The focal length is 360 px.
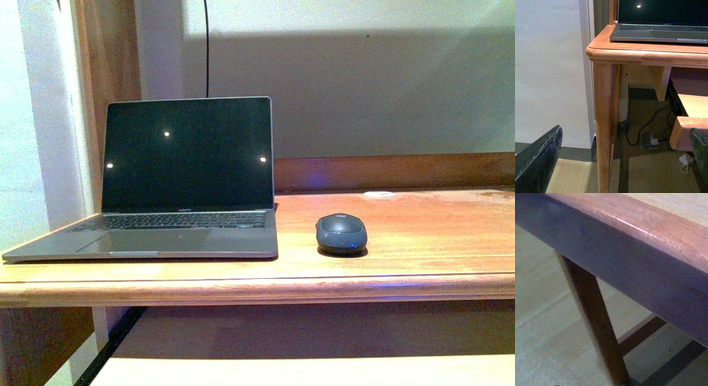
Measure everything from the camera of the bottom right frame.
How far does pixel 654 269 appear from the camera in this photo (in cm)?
14.5

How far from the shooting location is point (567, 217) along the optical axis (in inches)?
7.42

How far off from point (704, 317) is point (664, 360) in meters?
0.823

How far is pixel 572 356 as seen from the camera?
1022 millimetres

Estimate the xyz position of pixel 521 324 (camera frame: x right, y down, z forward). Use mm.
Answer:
(-276, 112, 1186)

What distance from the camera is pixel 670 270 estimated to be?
135mm

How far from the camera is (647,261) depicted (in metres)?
0.146

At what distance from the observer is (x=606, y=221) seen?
0.519 feet

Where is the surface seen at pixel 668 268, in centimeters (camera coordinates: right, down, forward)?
(2.2, -0.8, 13.6)

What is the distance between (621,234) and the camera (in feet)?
0.502

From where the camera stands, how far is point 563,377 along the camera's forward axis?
975 mm

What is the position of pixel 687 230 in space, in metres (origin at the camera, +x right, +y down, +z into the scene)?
(0.029, -0.023, 0.136)

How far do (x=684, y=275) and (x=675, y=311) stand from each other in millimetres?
24

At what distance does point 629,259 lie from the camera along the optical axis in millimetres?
158
